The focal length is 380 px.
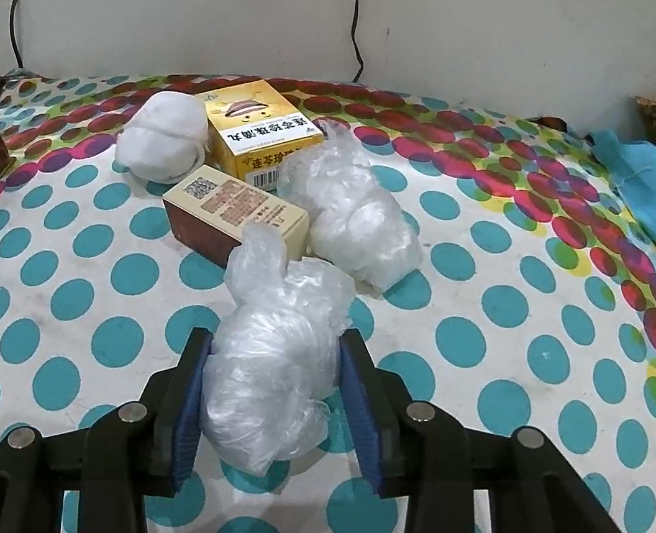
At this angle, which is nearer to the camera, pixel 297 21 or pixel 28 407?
pixel 28 407

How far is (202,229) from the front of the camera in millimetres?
155

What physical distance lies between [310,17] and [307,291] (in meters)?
0.265

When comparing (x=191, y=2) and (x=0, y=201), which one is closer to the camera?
(x=0, y=201)

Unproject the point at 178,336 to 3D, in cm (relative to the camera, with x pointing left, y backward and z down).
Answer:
(6.0, -14.6, 2.9)

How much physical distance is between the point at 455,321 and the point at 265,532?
11.4 centimetres

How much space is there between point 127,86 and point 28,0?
18.4 cm

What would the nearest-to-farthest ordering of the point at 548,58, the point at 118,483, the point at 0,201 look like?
the point at 118,483, the point at 0,201, the point at 548,58

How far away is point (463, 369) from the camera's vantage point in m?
0.147

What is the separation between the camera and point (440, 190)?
0.221 metres

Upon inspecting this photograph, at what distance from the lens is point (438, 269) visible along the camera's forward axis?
0.591ft

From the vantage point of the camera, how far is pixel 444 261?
0.602 ft

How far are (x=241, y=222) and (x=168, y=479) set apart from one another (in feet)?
0.352

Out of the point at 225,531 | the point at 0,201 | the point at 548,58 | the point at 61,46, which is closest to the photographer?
the point at 225,531

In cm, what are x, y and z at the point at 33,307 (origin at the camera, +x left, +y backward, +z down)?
(13.9, -14.3, 2.2)

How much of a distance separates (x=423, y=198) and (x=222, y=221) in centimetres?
11.9

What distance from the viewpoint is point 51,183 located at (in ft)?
0.661

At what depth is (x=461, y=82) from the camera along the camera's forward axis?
298mm

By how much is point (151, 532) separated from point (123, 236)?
0.469ft

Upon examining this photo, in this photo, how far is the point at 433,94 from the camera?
0.313m

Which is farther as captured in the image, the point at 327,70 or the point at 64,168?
the point at 327,70

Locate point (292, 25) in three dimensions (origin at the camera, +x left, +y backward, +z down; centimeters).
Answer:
(2.4, -27.8, -20.4)

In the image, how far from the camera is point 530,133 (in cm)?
28.9
